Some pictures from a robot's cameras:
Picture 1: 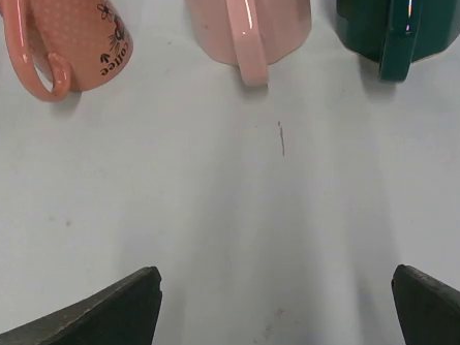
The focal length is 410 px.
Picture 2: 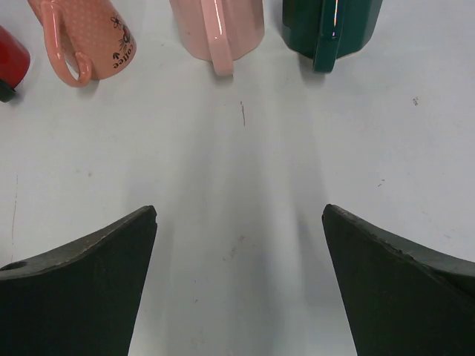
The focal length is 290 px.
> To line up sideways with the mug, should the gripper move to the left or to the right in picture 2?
Left
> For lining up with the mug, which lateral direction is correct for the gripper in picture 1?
Left
